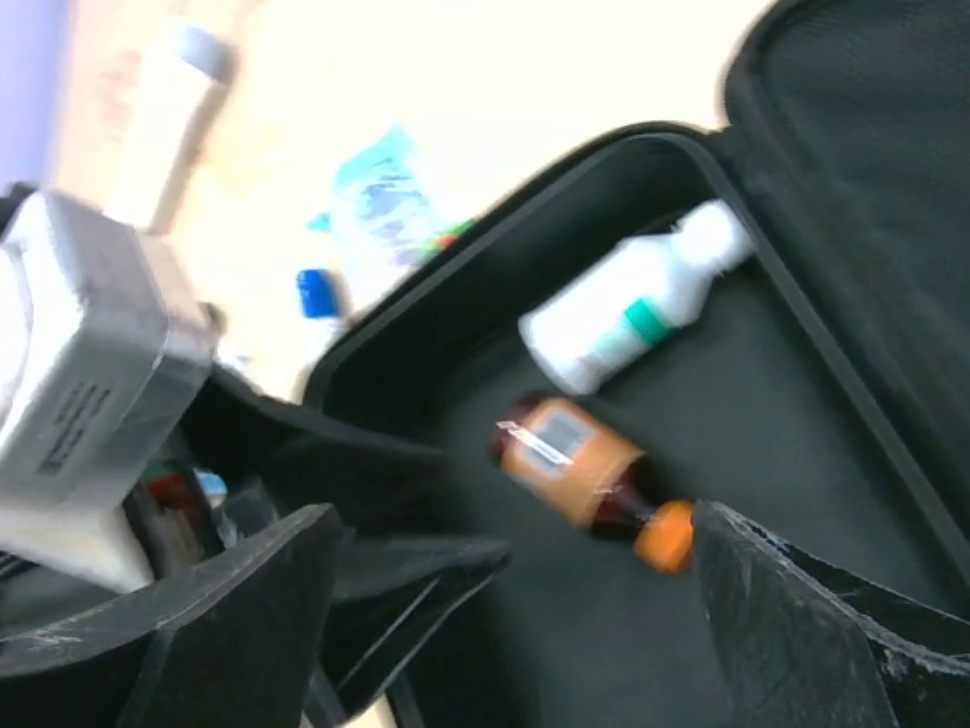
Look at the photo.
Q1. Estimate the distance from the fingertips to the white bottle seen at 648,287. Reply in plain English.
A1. From the end effector fingertips to the white bottle seen at 648,287 it is 17.7 centimetres.

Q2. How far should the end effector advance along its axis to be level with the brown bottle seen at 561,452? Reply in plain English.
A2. Along the gripper's pointing direction, the brown bottle seen at 561,452 lies ahead of the fingertips by 10.8 centimetres.

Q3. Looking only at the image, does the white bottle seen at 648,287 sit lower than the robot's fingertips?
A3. No.

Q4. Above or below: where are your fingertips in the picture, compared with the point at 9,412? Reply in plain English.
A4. In the picture, the fingertips are below the point at 9,412.

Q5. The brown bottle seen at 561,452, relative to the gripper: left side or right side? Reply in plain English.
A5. Aligning the TCP with the brown bottle seen at 561,452 requires a shift to the right.

